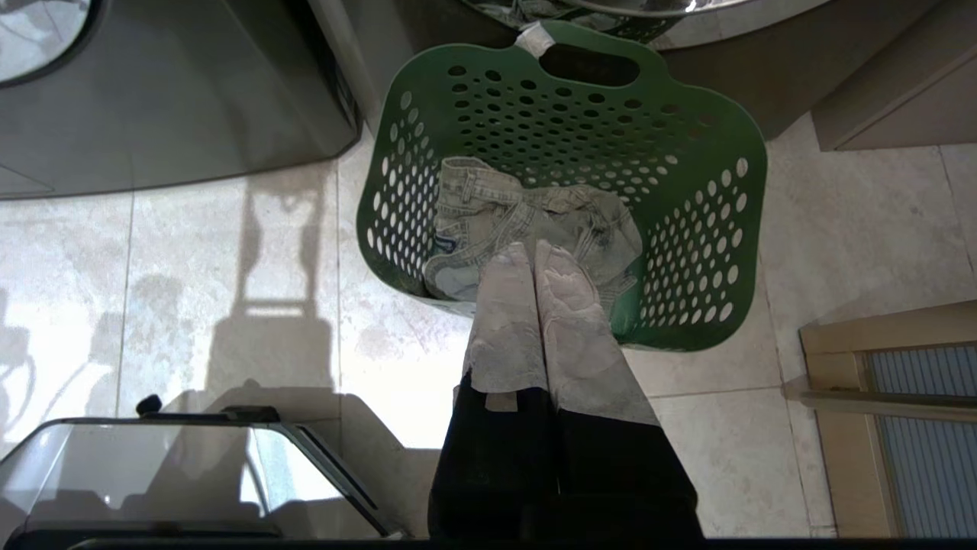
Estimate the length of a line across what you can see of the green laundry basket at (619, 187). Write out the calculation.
Real span: about 38.8 cm
Edges: (376, 142), (760, 214)
Apparent span = sqrt((760 - 376)^2 + (214 - 142)^2) = 391 px
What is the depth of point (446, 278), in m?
0.722
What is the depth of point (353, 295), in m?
0.767
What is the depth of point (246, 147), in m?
0.715
